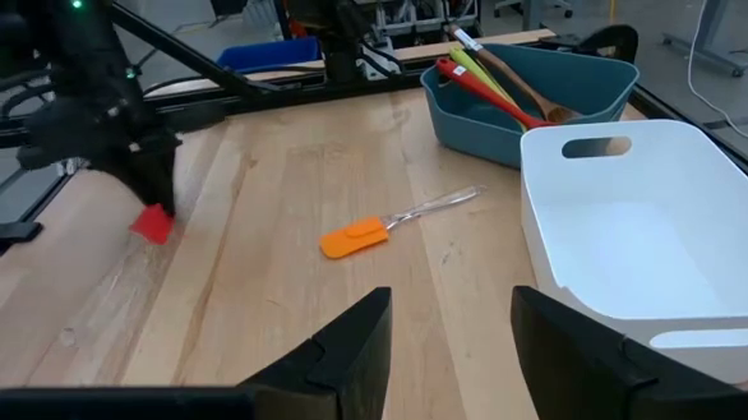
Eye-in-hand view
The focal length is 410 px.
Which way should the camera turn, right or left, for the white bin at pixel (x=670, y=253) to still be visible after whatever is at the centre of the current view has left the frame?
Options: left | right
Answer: right
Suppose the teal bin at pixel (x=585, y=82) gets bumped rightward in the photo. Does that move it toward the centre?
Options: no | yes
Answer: no
